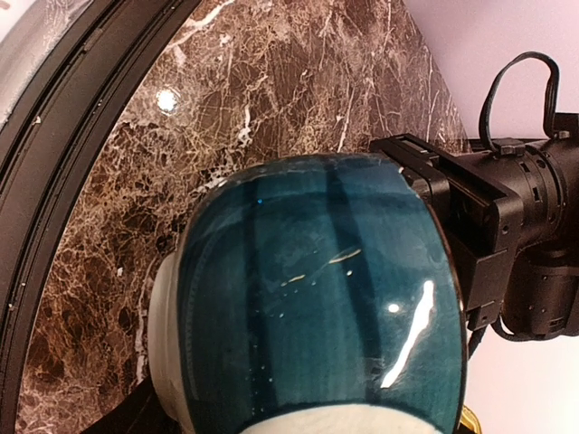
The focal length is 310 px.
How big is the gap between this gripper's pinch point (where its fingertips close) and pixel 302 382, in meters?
0.052

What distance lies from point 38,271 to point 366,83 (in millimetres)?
360

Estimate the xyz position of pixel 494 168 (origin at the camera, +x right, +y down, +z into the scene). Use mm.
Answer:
(100, -23, 120)

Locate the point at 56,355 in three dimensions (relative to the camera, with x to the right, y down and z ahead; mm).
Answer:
(-137, 84, 142)

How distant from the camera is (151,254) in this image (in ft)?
0.605

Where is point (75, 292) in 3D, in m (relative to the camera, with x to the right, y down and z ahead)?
(-0.121, 0.044, 0.151)

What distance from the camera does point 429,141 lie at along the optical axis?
47.2cm

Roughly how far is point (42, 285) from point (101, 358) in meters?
0.061

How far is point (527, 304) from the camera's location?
0.146m

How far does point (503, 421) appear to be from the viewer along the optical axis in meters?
0.436

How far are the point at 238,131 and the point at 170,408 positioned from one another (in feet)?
0.633

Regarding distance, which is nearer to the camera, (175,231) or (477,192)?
(477,192)

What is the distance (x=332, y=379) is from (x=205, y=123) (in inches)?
7.49

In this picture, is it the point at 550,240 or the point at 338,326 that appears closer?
the point at 338,326

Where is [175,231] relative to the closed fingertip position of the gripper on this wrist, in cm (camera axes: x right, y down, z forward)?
(-6.9, -4.3, 10.2)

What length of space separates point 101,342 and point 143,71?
0.172m

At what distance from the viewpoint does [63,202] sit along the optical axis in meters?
0.144

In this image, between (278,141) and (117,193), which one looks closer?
(117,193)

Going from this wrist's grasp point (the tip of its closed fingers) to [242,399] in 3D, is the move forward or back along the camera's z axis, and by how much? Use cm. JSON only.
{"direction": "back", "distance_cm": 4.5}

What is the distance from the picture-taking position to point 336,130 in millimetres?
299

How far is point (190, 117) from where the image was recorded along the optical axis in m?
0.194

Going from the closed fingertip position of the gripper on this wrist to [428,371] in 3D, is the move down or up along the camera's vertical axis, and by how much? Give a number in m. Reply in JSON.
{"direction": "up", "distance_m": 0.023}

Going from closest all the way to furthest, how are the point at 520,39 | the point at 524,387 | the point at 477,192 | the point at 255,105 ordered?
the point at 477,192 → the point at 255,105 → the point at 520,39 → the point at 524,387

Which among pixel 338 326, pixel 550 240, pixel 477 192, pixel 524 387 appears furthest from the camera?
pixel 524 387

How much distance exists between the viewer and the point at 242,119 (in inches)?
8.77

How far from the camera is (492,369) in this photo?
50.7cm

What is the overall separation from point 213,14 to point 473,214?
21.5 cm
